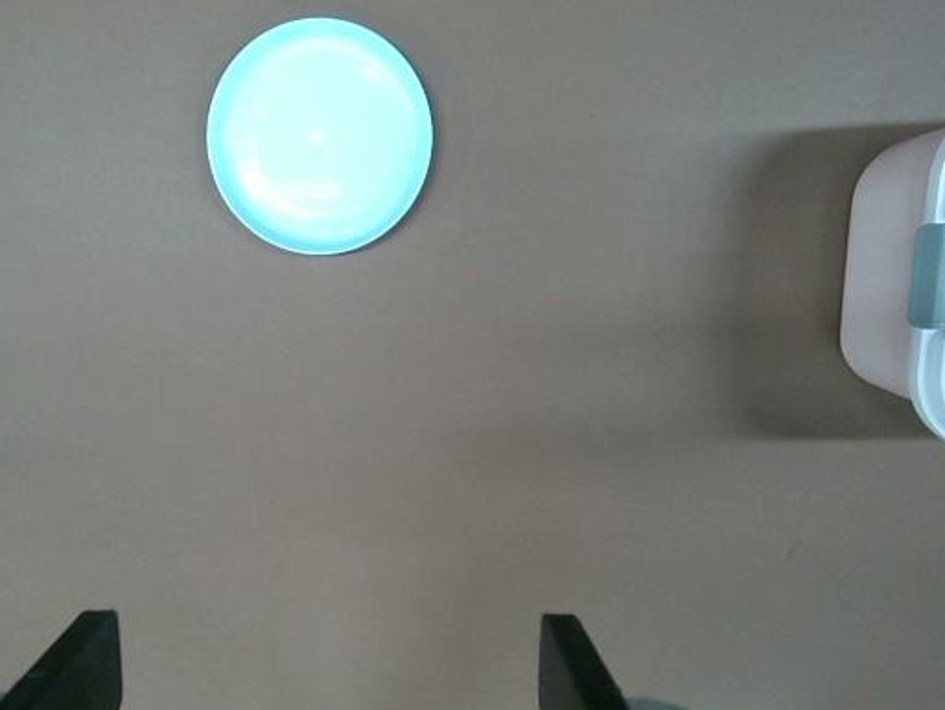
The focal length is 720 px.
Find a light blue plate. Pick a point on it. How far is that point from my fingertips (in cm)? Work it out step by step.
Where the fingertips would meet: pixel (329, 654), depth: about 16.4 cm
Light blue plate: pixel (321, 128), depth: about 59.1 cm
Forward = object depth - fingertip depth = 59.1 - 16.4 = 42.7 cm
Right of the fingertips: about -3.3 cm
Down from the fingertips: about -27.4 cm
Distance = sqrt(forward^2 + right^2 + down^2) = sqrt(42.7^2 + (-3.3)^2 + (-27.4)^2) = 50.8 cm
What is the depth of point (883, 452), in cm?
61.6
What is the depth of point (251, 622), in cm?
68.9
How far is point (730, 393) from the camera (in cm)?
61.5
